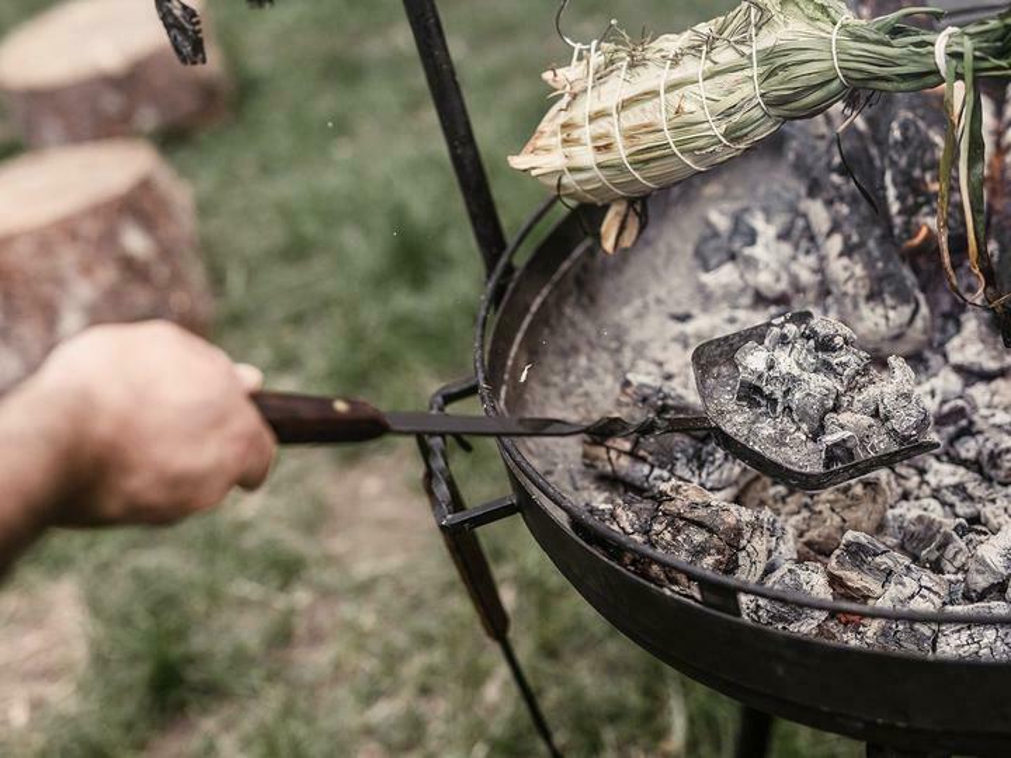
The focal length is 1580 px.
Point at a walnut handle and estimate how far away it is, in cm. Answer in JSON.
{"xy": [319, 419], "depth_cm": 73.4}
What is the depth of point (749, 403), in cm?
85.2
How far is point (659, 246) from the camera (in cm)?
106.3
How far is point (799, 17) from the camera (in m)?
0.824
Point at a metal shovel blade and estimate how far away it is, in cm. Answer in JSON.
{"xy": [777, 437], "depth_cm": 83.3}
